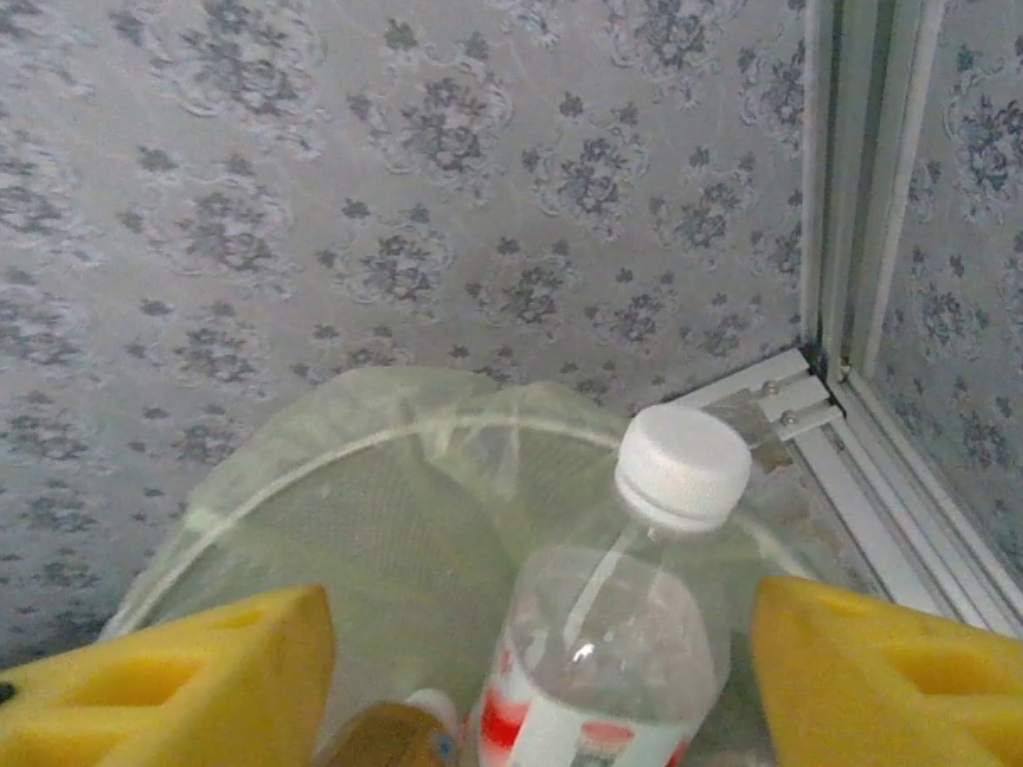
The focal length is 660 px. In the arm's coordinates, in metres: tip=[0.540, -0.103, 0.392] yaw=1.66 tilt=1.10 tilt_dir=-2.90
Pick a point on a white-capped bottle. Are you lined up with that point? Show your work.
White-capped bottle: at (618, 618)
Where the gripper would land if lowered straight down: (663, 716)
Offset right in the picture: about -0.006 m
Offset up in the picture: about 0.022 m
Picture right, in the arm's axes = (cos(yaw), sin(yaw)) = (cos(1.66), sin(1.66)) = (-0.089, 0.996)
Picture up, in the arm's axes = (-sin(yaw), cos(yaw)) = (-0.996, -0.089)
Move = offset right * picture right + offset up * picture up = -0.006 * (-0.089, 0.996) + 0.022 * (-0.996, -0.089) = (-0.021, -0.008) m
Goal = tip + move = (0.540, -0.103) + (-0.021, -0.008) = (0.519, -0.111) m
Length of the move = sqrt((-0.021)^2 + (-0.008)^2) = 0.022 m
Lined up (within 0.02 m)? 0.022 >= 0.02, so no
